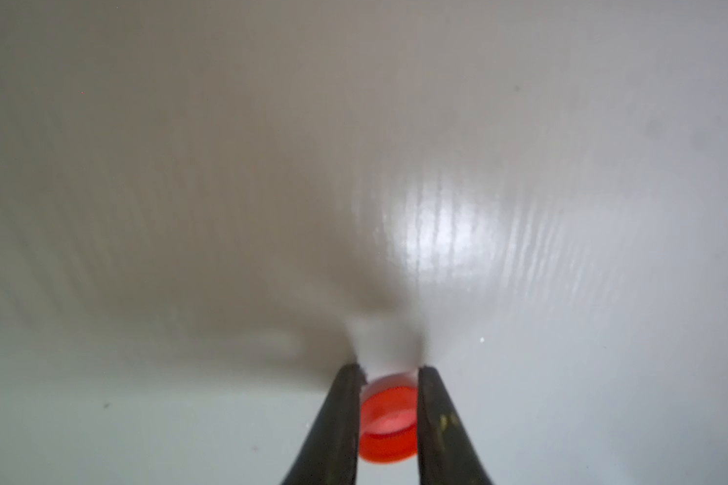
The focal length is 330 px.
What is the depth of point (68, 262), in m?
0.061
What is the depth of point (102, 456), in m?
0.087
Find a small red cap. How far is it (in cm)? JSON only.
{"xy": [389, 411], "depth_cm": 9.5}
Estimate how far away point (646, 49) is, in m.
0.063
